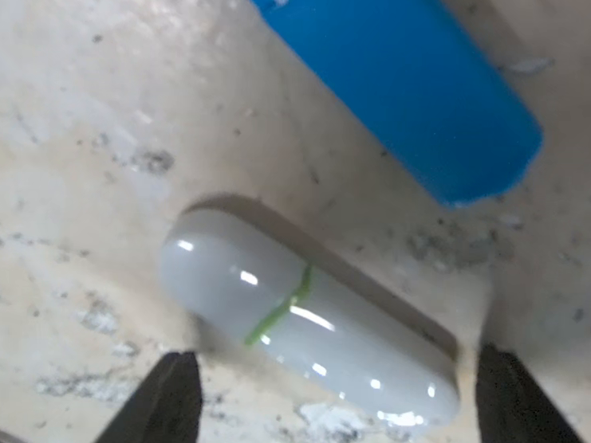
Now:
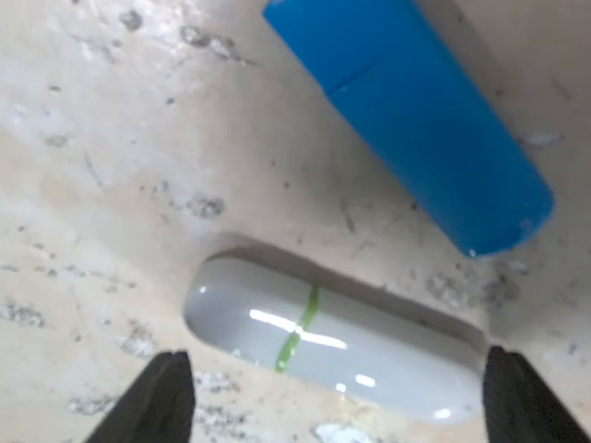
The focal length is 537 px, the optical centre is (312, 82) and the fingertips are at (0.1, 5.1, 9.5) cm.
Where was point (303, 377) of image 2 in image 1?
[283, 353]
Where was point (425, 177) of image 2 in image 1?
[390, 115]
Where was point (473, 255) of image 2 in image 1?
[456, 208]
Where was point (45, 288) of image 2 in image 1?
out of view
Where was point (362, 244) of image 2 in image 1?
[329, 198]
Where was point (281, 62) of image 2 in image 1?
out of view
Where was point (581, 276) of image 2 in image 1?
[584, 230]
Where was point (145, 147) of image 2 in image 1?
[77, 95]
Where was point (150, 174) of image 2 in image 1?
[86, 125]
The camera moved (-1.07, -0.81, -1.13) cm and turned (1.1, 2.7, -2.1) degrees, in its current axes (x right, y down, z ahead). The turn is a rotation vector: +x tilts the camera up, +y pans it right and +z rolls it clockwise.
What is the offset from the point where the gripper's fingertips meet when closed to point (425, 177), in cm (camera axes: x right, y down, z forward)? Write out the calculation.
Match in image 1: (390, 115)
Lens distortion: small
Without the rotation = (390, 115) rotated by (-1.1, -2.7, 2.1) degrees = (363, 128)
Shift in x = 363 - 425 = -62 px
Pixels from centre = 363 - 312 = 51 px
Depth = (focal length × move right - pixels from centre × move ahead) / shift = (537 × (-1.07) - 51 × (-1.13)) / (-62) = (-574.59 - (-57.63)) / (-62) = -516.96 / (-62) = 8.3 cm
Right of the camera = (x - centre x) × depth / focal length = (425 - 312) × 8.3 / 537 = 1.7 cm
Down from the camera = (y - centre y) × depth / focal length = (177 - 82) × 8.3 / 537 = 1.5 cm
Offset = (right, down, depth) - fingertips = (1.7, 1.5, 8.3) - (0.1, 5.1, 9.5) = (1.6, -3.6, -1.2) cm
Between the fingers? no
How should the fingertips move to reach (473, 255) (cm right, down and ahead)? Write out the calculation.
Match in image 1: (456, 208)
Lens distortion: small
Without the rotation = (456, 208) rotated by (-1.1, -2.7, 2.1) degrees = (425, 222)
Shift in x = 425 - 473 = -48 px
Pixels from centre = 425 - 312 = 113 px
Depth = (focal length × move right - pixels from centre × move ahead) / shift = (537 × (-1.07) - 113 × (-1.13)) / (-48) = (-574.59 - (-127.69)) / (-48) = -446.9 / (-48) = 9.3 cm
Right of the camera ≈ 2.8 cm
Down from the camera ≈ 2.8 cm
Offset = (right, down, depth) - fingertips = (2.8, 2.8, 9.3) - (0.1, 5.1, 9.5) = (2.7, -2.3, -0.2) cm
Between the fingers? no
